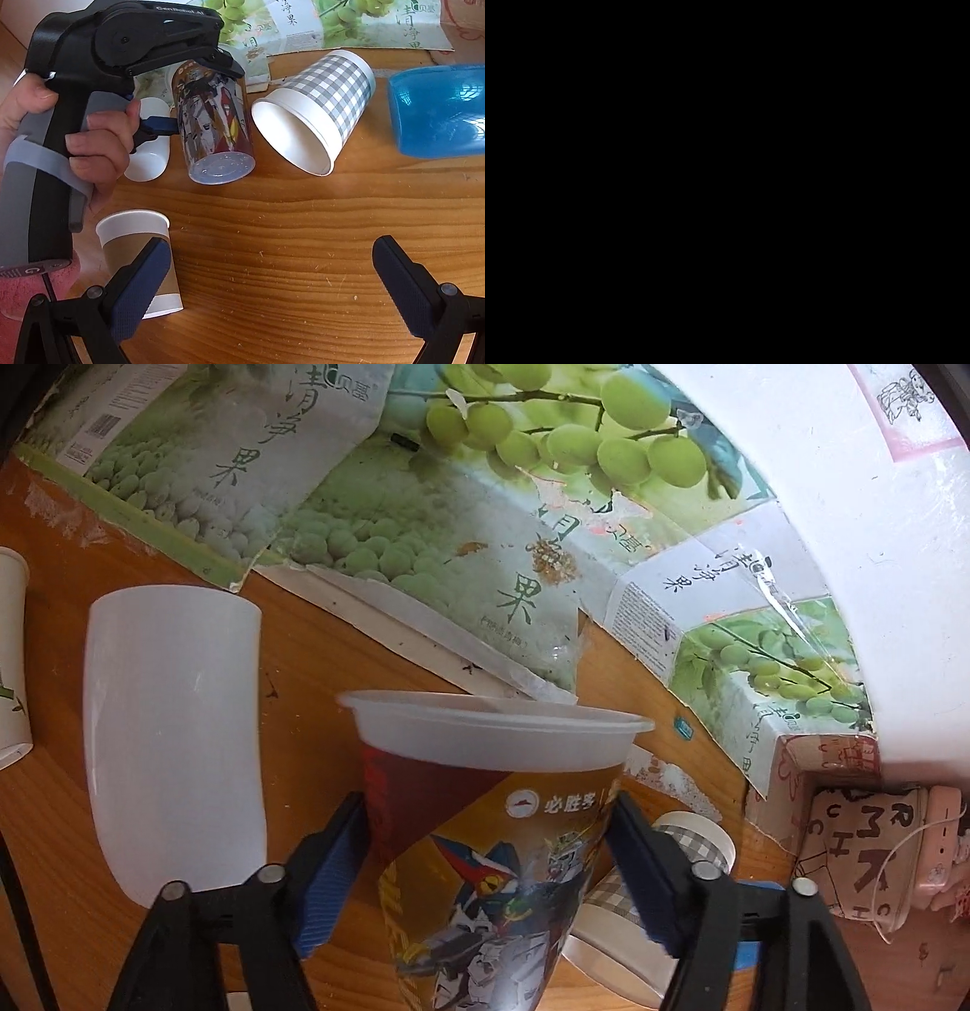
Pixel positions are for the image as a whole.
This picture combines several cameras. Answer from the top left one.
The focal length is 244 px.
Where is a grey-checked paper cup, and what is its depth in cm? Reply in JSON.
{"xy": [316, 118], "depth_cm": 14.0}
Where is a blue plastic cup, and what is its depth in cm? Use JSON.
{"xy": [458, 111], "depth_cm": 11.9}
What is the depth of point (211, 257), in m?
0.19
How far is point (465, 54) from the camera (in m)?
0.18
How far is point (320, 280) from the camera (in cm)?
15.3
